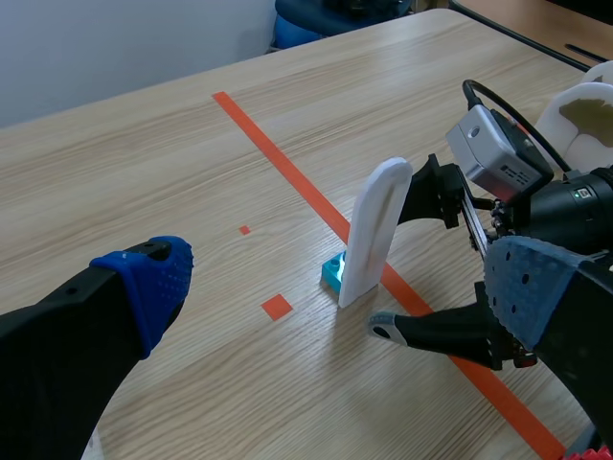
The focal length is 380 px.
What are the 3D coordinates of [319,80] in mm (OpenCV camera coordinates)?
(13, -210, 506)

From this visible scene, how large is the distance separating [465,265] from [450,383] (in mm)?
113

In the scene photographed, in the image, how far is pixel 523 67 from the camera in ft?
1.839

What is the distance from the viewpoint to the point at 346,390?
0.280 meters

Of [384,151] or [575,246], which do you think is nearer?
[575,246]

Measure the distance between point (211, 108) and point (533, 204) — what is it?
375 millimetres

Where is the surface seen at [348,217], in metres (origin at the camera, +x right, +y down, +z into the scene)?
(0.038, -0.020, 0.376)

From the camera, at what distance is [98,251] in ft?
1.110

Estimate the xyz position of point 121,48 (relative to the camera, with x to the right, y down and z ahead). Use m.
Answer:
(-0.578, -0.578, 1.142)

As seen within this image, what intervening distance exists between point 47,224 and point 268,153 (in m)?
0.229

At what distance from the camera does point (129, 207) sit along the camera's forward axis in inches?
14.53

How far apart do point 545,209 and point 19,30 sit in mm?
1218

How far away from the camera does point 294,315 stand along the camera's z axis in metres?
0.313

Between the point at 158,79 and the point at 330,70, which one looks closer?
the point at 330,70

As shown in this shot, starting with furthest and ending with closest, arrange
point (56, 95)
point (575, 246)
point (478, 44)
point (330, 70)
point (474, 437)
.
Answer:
point (56, 95)
point (478, 44)
point (330, 70)
point (474, 437)
point (575, 246)

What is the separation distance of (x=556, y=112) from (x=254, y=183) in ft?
1.177

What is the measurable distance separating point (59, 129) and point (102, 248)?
0.613 feet

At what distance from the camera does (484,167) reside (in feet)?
0.696

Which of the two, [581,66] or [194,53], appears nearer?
[581,66]

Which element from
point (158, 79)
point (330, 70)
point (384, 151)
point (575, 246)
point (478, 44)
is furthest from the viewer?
point (158, 79)

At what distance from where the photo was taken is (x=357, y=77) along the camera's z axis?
515mm

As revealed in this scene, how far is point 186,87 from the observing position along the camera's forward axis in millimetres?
484

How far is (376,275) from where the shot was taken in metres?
0.316
